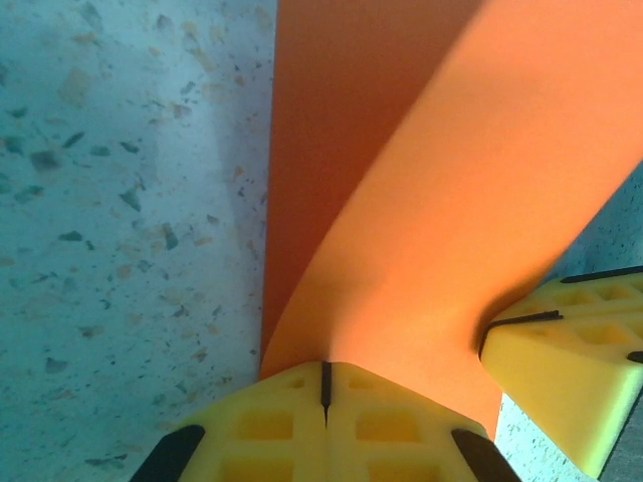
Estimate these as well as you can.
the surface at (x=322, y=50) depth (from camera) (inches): 2.8
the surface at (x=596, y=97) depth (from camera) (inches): 4.5
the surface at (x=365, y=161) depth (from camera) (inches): 3.3
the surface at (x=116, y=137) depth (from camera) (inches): 2.4
